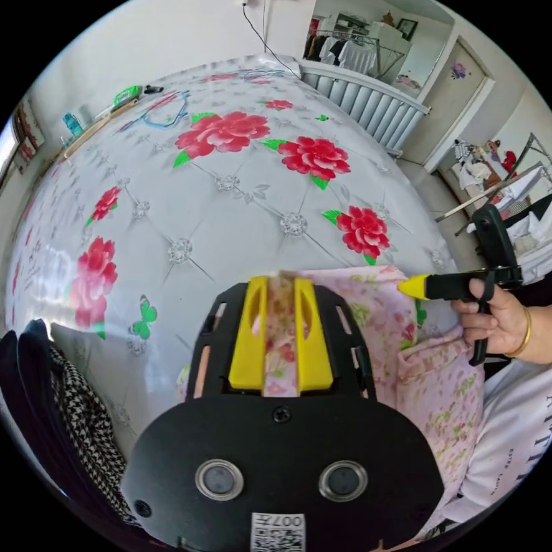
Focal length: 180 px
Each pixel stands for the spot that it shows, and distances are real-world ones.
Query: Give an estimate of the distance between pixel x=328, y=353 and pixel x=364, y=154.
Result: Approx. 34.7 centimetres.
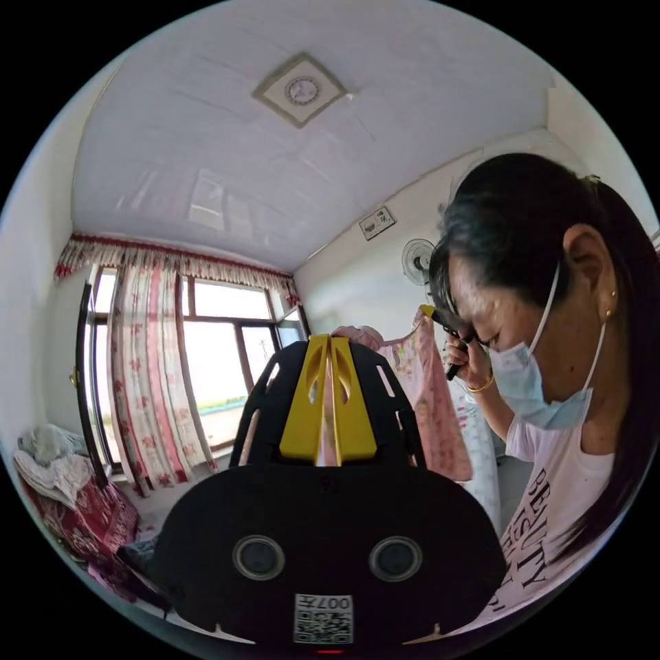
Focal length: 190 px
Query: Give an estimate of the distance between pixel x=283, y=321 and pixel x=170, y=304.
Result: Approx. 151.3 centimetres.
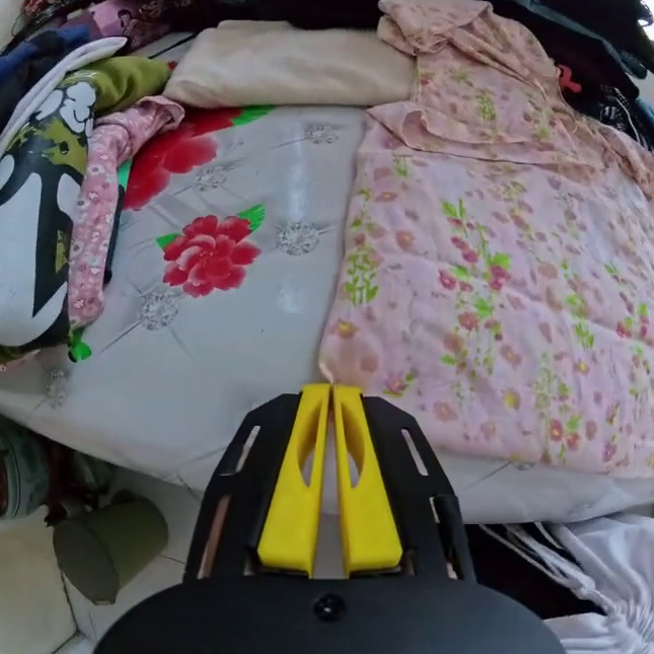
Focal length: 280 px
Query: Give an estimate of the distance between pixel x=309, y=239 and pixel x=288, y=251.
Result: Approx. 2.0 centimetres.
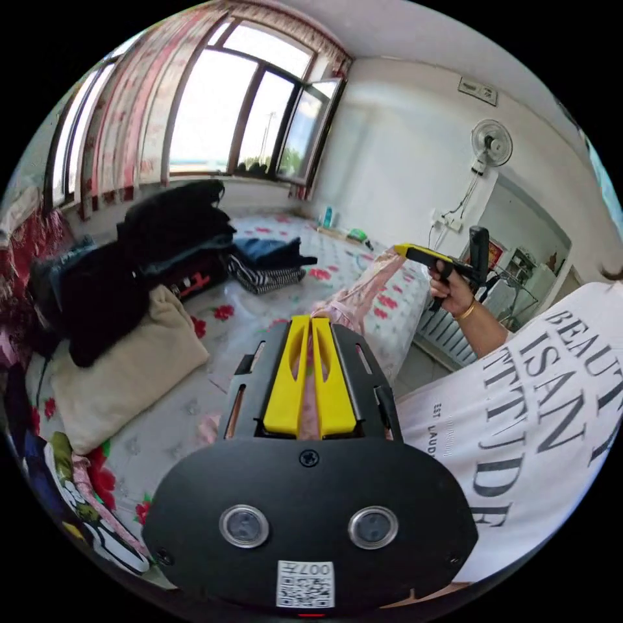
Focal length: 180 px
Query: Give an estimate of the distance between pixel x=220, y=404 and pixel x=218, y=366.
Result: Approx. 11.3 centimetres.
